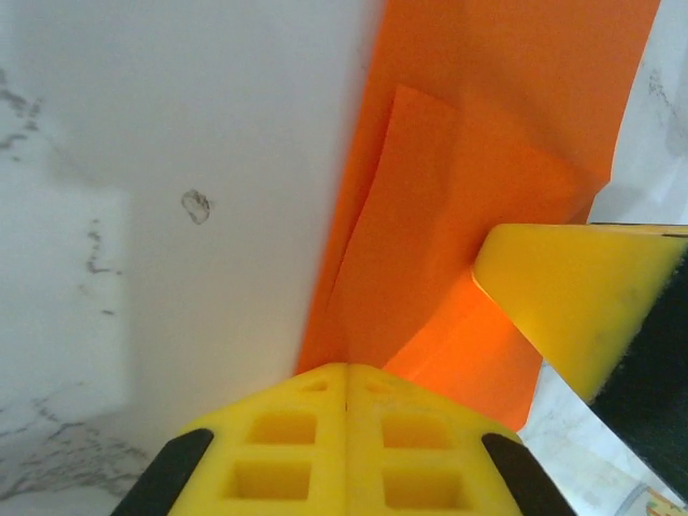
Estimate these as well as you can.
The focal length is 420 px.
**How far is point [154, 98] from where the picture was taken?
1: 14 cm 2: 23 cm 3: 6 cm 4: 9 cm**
3

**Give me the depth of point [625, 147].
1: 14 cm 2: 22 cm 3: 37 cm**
1

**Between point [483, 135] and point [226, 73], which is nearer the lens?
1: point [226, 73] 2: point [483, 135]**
1

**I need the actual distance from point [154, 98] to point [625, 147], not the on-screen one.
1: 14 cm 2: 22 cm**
1

